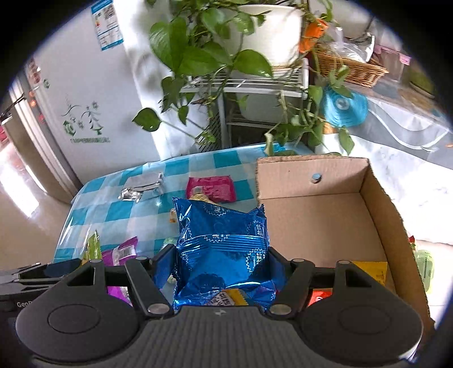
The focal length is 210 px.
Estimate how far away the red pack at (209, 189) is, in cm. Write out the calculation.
Real span ≈ 8.7 cm
Endpoints: (186, 190), (234, 188)
Span in the image = √((234 − 186)² + (190 − 188)²) = 48 px
Depth = focal length × real span ÷ span in the image = 210 × 8.7 ÷ 48 = 38.1 cm
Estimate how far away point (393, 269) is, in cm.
20.4
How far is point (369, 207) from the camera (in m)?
0.28
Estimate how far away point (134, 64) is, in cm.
31.3
